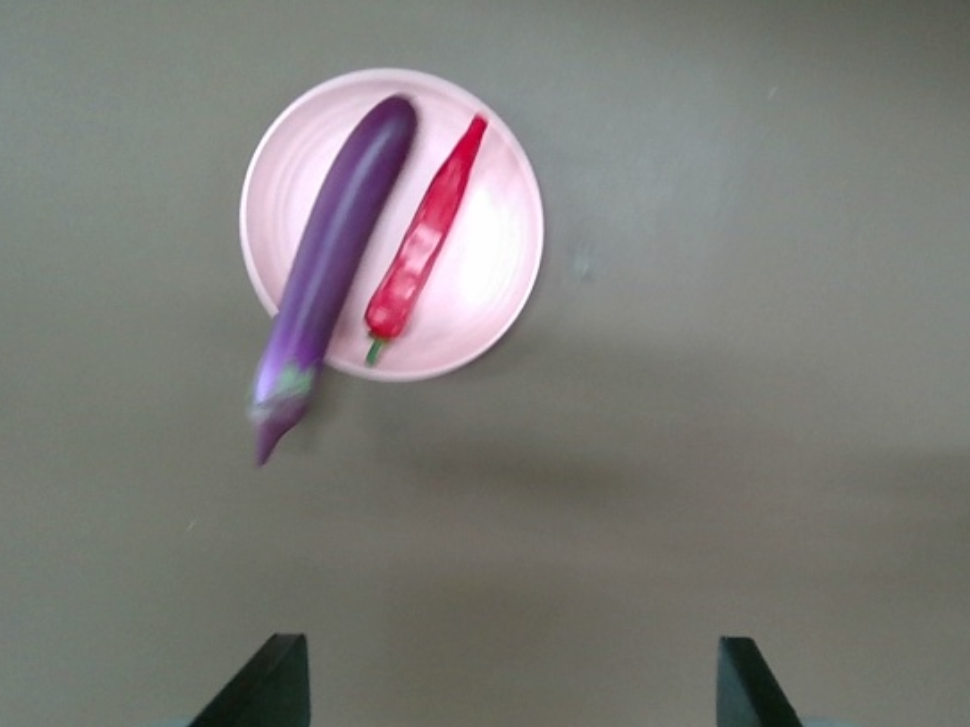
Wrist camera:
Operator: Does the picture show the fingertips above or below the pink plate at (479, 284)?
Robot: The fingertips appear below the pink plate at (479, 284) in the picture.
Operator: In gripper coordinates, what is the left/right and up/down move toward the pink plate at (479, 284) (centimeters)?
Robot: The alignment correction needed for the pink plate at (479, 284) in gripper coordinates is 4.6 centimeters left and 10.7 centimeters up.
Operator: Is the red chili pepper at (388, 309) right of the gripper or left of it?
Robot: Should be left.
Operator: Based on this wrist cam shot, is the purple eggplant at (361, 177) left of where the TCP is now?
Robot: yep
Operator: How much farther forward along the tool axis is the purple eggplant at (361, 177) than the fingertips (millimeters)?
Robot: About 285 millimeters, forward only.
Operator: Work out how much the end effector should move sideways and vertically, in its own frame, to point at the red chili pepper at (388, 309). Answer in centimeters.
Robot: Move the gripper 10.4 centimeters left and 8.9 centimeters up.
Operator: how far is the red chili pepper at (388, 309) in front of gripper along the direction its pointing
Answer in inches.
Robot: Roughly 12.0 inches ahead of the tips.
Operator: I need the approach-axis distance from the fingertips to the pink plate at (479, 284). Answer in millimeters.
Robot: Approx. 328 millimeters.
